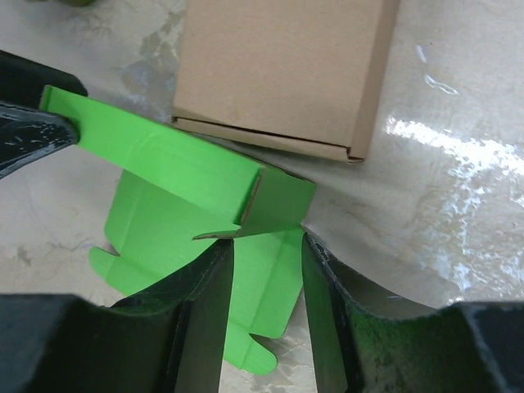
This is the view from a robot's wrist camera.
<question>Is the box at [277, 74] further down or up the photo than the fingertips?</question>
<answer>Up</answer>
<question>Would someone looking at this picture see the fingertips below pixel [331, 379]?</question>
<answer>Nope</answer>
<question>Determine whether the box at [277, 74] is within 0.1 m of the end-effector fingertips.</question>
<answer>Yep</answer>
